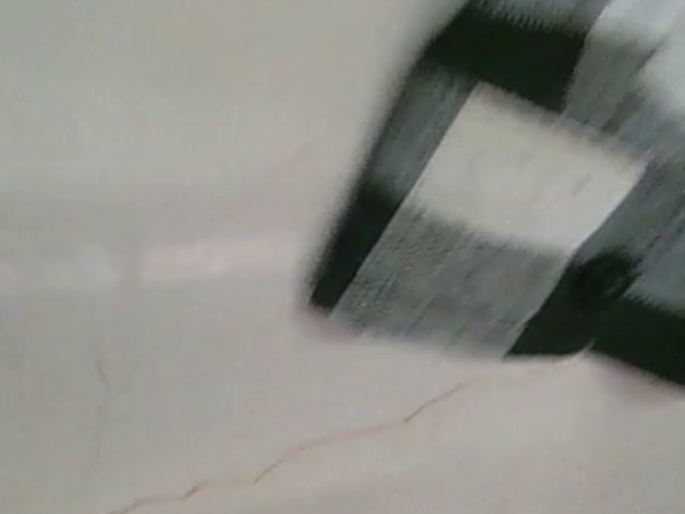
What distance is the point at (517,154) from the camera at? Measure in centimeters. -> approx. 13.9 centimeters
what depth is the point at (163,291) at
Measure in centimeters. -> approx. 13.1 centimeters
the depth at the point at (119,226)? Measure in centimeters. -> approx. 12.3 centimeters
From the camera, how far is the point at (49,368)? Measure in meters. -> approx. 0.127 meters
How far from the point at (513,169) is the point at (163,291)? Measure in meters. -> approx. 0.059 meters
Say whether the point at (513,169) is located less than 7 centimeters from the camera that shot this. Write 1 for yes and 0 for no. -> 0
